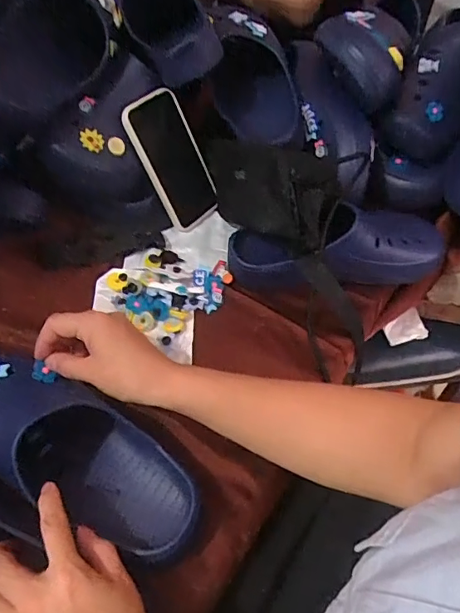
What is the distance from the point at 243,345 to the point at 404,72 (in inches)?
16.42

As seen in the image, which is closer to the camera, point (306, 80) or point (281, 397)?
point (281, 397)

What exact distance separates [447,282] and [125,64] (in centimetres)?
53.4

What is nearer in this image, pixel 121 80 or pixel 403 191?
pixel 121 80

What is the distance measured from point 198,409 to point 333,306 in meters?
0.232

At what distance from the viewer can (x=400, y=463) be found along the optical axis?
0.384 m

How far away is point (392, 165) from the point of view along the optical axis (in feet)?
2.239

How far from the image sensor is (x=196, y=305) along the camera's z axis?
0.575m

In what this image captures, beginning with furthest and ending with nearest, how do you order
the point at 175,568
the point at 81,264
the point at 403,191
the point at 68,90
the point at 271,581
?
the point at 403,191 > the point at 81,264 > the point at 68,90 > the point at 271,581 > the point at 175,568

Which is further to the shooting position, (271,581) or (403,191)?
(403,191)

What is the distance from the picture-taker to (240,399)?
41.4 centimetres

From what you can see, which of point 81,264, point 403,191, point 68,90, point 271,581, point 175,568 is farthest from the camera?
point 403,191

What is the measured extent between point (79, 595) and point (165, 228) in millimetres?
439

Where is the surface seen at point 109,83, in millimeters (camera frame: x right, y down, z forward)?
(-142, -263, 577)

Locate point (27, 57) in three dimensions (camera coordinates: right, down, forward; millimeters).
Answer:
(-215, -264, 520)

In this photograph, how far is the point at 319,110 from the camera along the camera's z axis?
0.625m

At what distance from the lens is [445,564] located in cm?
22.4

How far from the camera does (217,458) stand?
47.3 cm

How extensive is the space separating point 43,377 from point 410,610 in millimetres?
355

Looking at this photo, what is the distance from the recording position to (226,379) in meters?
0.429

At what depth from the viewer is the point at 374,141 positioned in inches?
25.94

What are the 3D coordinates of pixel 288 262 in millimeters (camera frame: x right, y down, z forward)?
(68, -51, 566)
